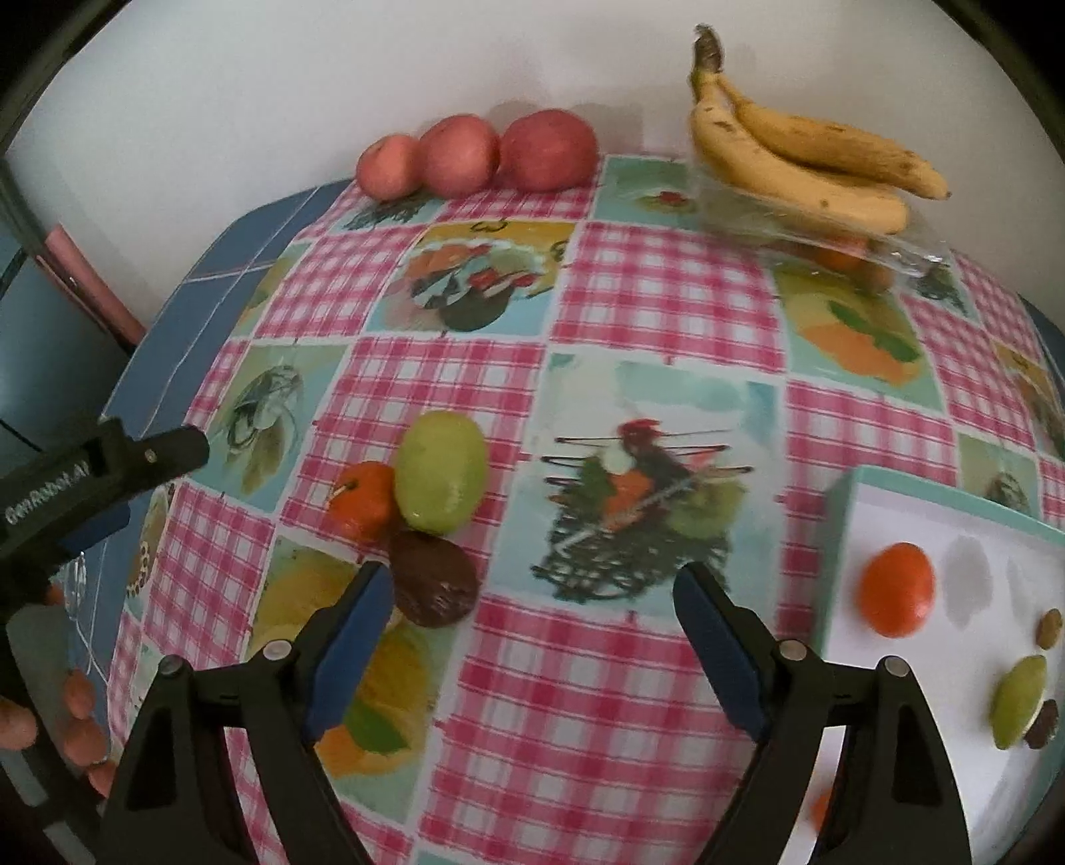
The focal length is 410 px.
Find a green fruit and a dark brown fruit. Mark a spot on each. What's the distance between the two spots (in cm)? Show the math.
Green fruit: at (441, 458), depth ≈ 15.1 cm
Dark brown fruit: at (438, 587), depth ≈ 13.7 cm
Gap across the image ≈ 4.6 cm
Depth gap = 15.1 - 13.7 = 1.4 cm
Straight-line distance = √(gap across the image² + depth gap²) = √(4.6² + 1.4²) = 4.8 cm
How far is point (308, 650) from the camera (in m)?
0.069
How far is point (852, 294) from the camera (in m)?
0.189
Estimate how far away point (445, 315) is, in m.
0.225
